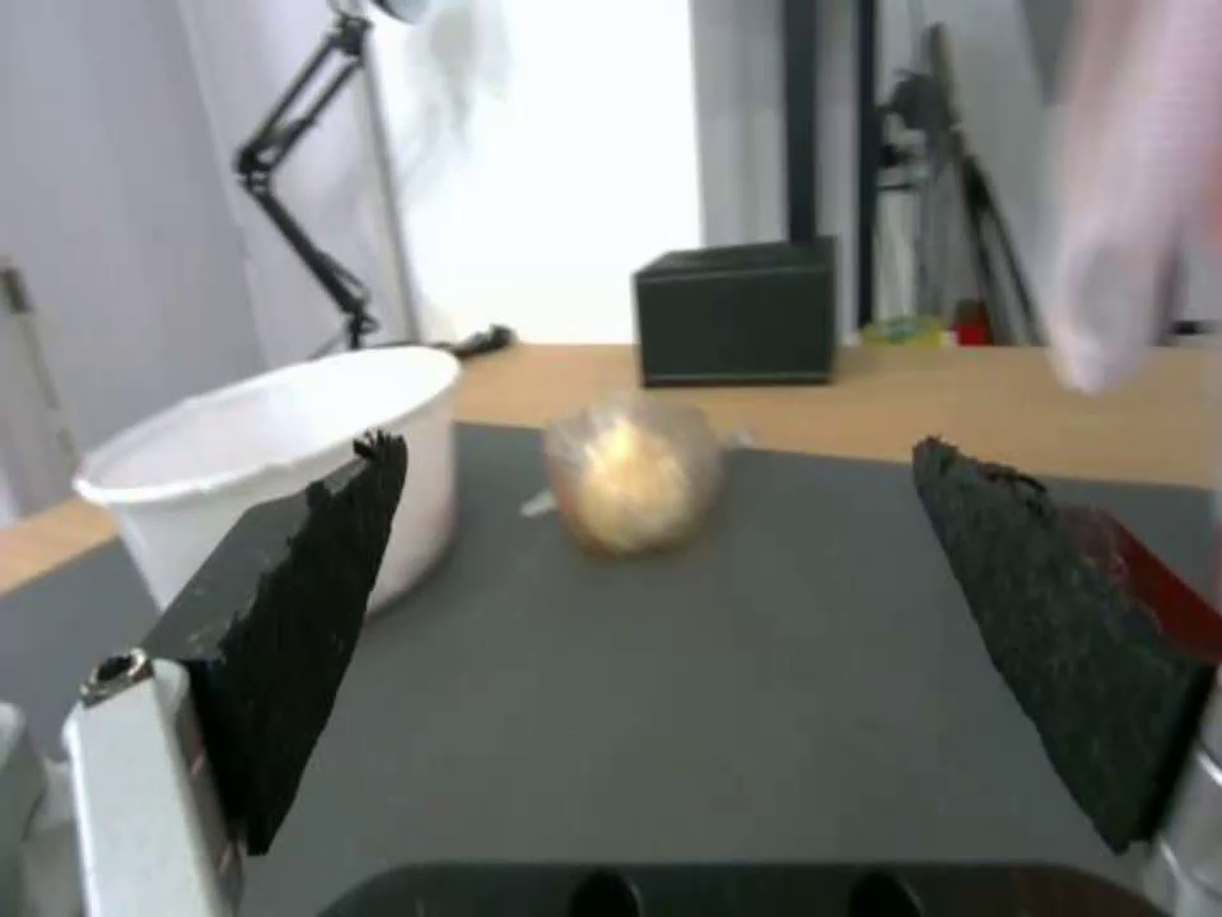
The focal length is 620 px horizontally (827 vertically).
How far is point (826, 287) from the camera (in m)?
0.581
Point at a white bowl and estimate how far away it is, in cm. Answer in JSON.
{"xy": [223, 428], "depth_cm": 48.6}
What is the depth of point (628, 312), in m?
0.855
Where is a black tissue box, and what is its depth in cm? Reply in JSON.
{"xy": [740, 313], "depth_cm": 62.1}
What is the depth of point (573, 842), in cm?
24.9
